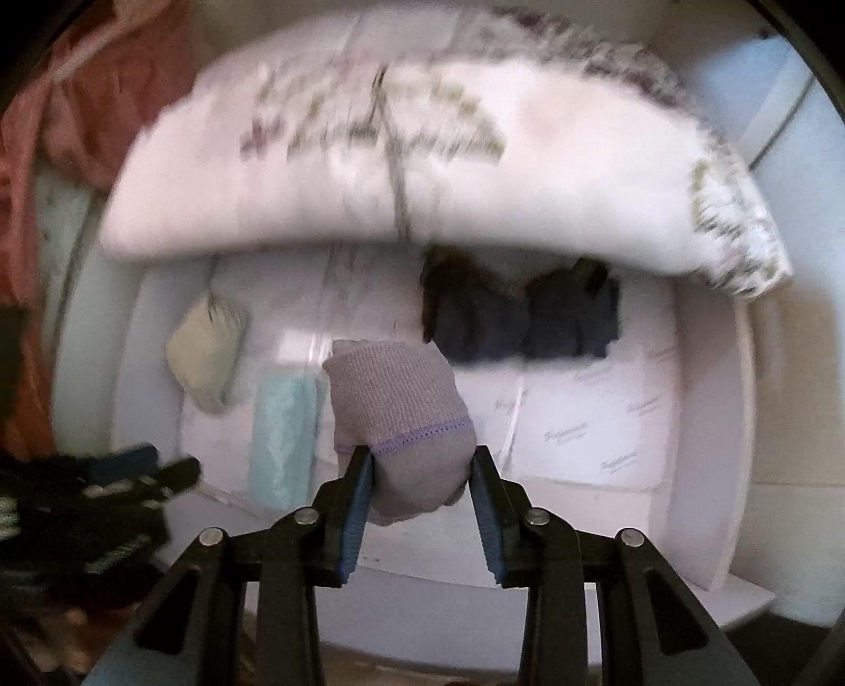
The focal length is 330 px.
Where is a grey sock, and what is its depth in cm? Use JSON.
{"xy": [402, 417], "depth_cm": 11.3}
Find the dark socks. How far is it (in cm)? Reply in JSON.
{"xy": [523, 322], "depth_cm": 19.7}
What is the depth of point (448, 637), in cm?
18.5
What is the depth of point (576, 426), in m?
0.214
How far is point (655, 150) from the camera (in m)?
0.098
